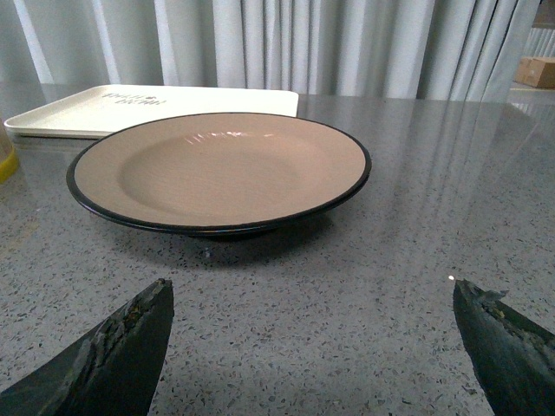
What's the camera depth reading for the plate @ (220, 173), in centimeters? 31.3
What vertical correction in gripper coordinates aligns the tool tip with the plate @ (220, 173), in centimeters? down: 5.7
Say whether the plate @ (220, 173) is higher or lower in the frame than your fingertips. higher
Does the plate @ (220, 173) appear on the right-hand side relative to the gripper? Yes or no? no
